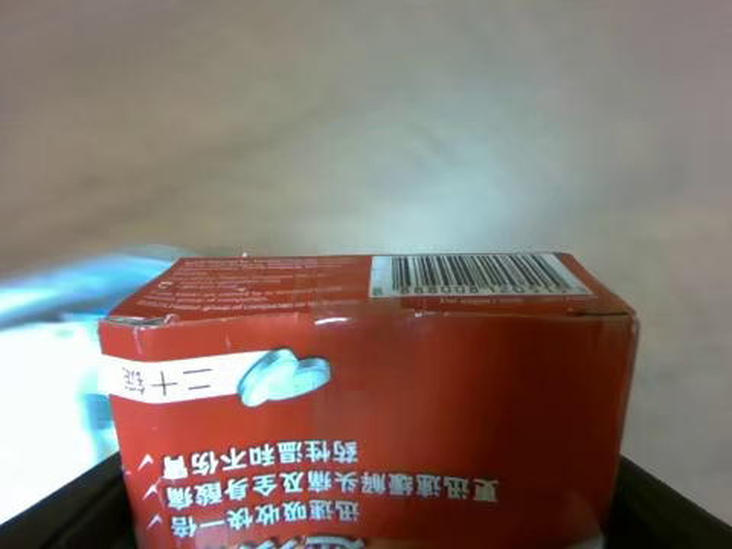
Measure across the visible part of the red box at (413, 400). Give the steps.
Physical span ≈ 7.0 cm
Opposite edges: (112, 400), (627, 400)
Span in pixels = 627 − 112 = 515 px
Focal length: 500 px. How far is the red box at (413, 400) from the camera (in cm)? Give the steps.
Distance = focal length × physical span / span in pixels = 500 × 7.0 / 515 = 6.8 cm
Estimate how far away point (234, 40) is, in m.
0.31
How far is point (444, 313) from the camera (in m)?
0.06
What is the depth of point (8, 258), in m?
0.34
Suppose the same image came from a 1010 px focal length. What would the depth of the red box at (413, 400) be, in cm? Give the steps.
Distance = focal length × physical span / span in pixels = 1010 × 7.0 / 515 = 13.7 cm
